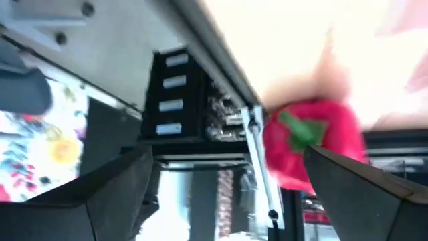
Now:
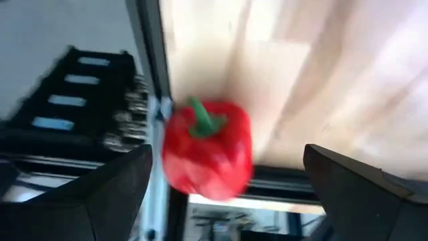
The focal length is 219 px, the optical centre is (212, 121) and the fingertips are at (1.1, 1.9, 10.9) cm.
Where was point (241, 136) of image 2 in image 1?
[346, 136]
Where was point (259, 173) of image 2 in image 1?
[374, 141]
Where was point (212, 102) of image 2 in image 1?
[308, 107]
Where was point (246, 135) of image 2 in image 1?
[352, 133]
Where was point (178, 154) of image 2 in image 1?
[285, 174]
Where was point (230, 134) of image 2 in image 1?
[333, 137]
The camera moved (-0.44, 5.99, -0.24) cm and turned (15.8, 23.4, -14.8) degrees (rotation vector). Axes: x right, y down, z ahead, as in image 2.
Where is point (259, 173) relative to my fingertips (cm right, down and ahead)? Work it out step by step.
In image 1: (374, 141)
Lens distortion: small
Corrected for the turn = (374, 141) rotated by (-15.8, -23.4, 14.8) degrees = (254, 223)
Disparity in y = 223 - 173 = 50 px
Pixels from centre = 223 - 121 = 102 px
Depth = (focal length * move down - pixels from centre * move ahead) / disparity = (219 * 5.99 - 102 * (-0.24)) / 50 = (1311.81 - (-24.48)) / 50 = 1336.29 / 50 = 26.7 cm
Right of the camera = (x - centre x) * depth / focal length = (259 - 212) * 26.7 / 219 = 5.7 cm
Down from the camera = (y - centre y) * depth / focal length = (173 - 121) * 26.7 / 219 = 6.3 cm
From the fingertips = (right, down, depth) - fingertips = (5.7, 6.3, 26.7) - (1.1, 1.9, 10.9) = (4.6, 4.4, 15.8) cm
Between the fingers? no
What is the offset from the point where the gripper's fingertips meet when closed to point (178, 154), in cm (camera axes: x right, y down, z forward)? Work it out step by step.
In image 1: (285, 174)
Lens distortion: small
Corrected for the turn = (285, 174) rotated by (-15.8, -23.4, 14.8) degrees = (171, 248)
Disparity in y = 248 - 154 = 94 px
Pixels from centre = 248 - 121 = 127 px
Depth = (focal length * move down - pixels from centre * move ahead) / disparity = (219 * 5.99 - 127 * (-0.24)) / 94 = (1311.81 - (-30.48)) / 94 = 1342.29 / 94 = 14.3 cm
Right of the camera = (x - centre x) * depth / focal length = (178 - 212) * 14.3 / 219 = -2.2 cm
Down from the camera = (y - centre y) * depth / focal length = (154 - 121) * 14.3 / 219 = 2.2 cm
From the fingertips = (right, down, depth) - fingertips = (-2.2, 2.2, 14.3) - (1.1, 1.9, 10.9) = (-3.3, 0.3, 3.4) cm
Between the fingers? no
